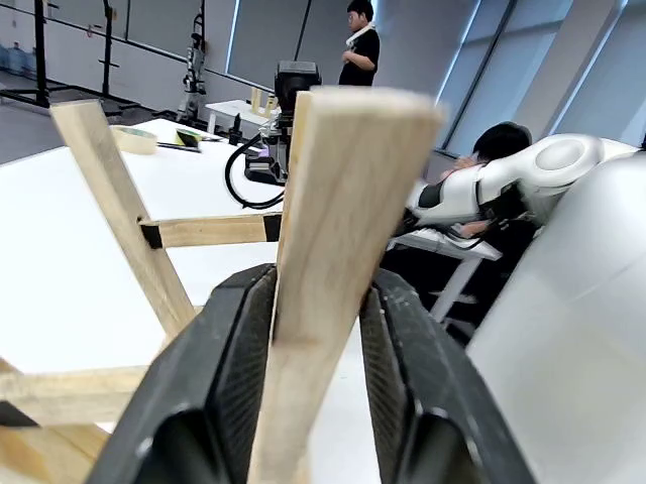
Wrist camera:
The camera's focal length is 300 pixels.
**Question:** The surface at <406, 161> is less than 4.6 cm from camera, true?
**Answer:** no

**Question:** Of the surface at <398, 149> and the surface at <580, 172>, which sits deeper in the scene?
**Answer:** surface at <580, 172>

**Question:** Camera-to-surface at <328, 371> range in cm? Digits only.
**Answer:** 10.6

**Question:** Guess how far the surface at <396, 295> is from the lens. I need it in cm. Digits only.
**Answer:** 7.7

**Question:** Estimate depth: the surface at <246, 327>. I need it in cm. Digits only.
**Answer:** 6.7

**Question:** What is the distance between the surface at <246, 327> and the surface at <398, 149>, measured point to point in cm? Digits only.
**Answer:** 5.2

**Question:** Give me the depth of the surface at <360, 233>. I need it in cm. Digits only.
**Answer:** 7.7

